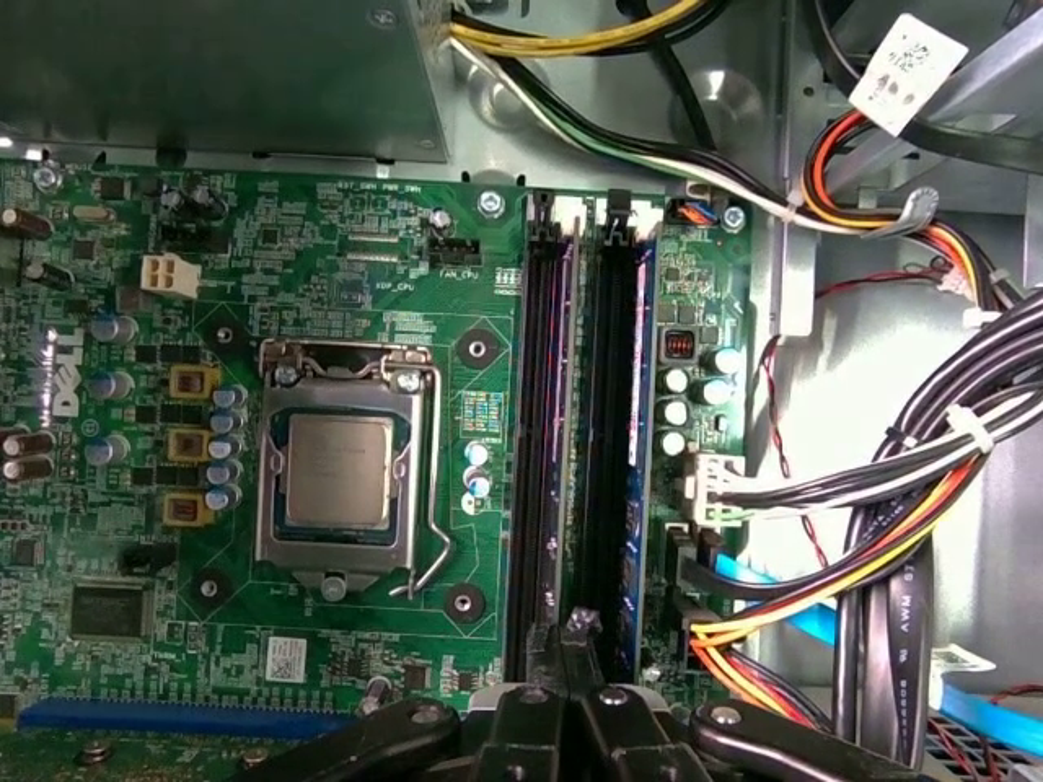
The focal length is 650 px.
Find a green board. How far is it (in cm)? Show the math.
Pixel: (313, 256)
Endpoints: (257, 703), (262, 172)
Size in pixels = √((262 - 257)² + (703 - 172)²) = 531 px
True size ≈ 15.8 cm
Distance = focal length · true size / size in pixels = 650 · 15.8 / 531 = 19.3 cm
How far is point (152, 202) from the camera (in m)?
0.19
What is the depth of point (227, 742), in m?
0.17
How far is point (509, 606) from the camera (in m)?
0.19
